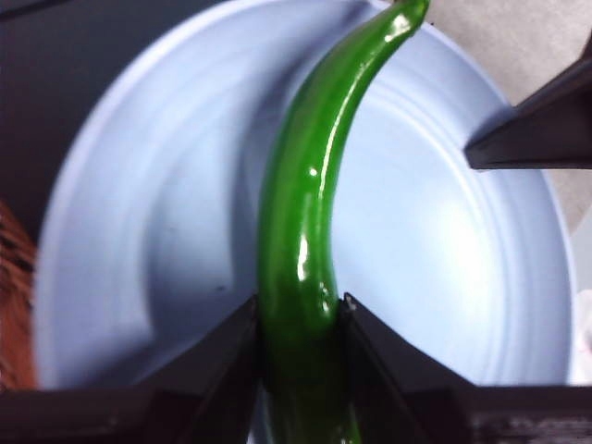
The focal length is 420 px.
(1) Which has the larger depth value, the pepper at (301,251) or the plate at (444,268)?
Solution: That's the plate.
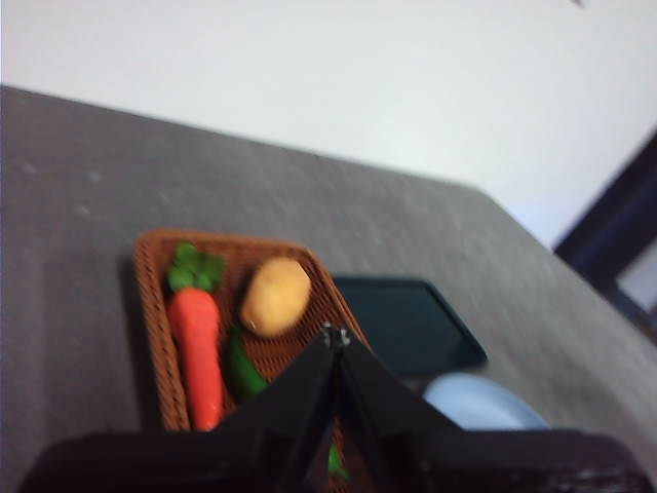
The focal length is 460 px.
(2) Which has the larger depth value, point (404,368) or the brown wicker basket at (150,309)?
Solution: That's point (404,368).
